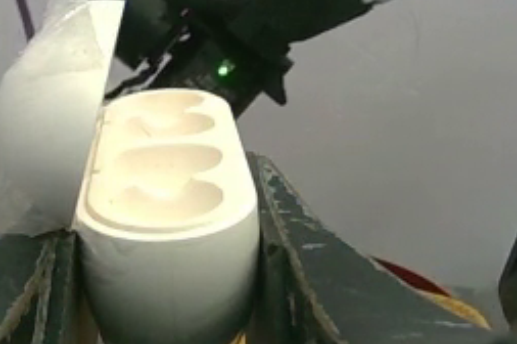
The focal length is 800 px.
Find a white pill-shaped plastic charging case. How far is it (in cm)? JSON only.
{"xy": [144, 170], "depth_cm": 11.6}
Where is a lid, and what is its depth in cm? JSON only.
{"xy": [43, 113], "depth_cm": 10.9}
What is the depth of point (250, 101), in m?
0.478
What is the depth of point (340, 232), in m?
0.883
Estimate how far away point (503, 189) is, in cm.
81.0
